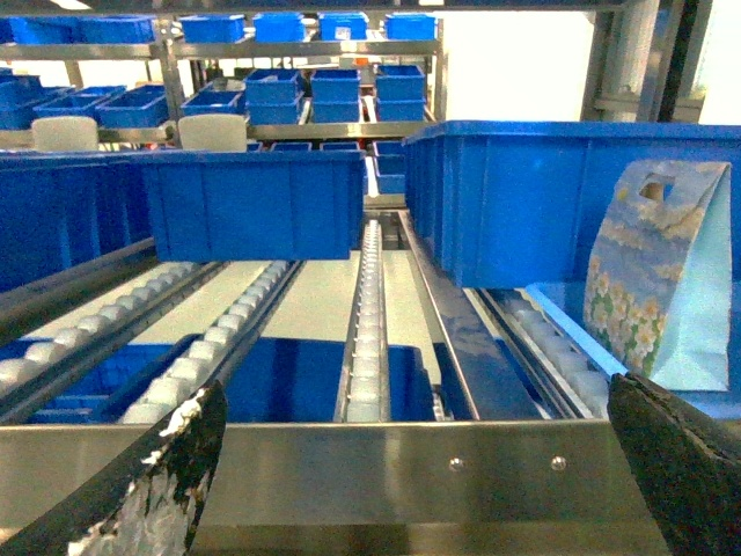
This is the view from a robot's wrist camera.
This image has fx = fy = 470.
Operator: For the flower gift bag at pixel (657, 295), the stationary target, which direction must the large blue bin at pixel (507, 197) be moved horizontally in the image?
Robot: Right.
Operator: Is it true that advancing the gripper 20 cm would make its fingertips overshoot the large blue bin at pixel (507, 197)? Reply YES or NO.
Robot: NO.
Operator: In the image, to move the flower gift bag at pixel (657, 295) to the large blue bin at pixel (507, 197), is the direction down or up?
Robot: Up.
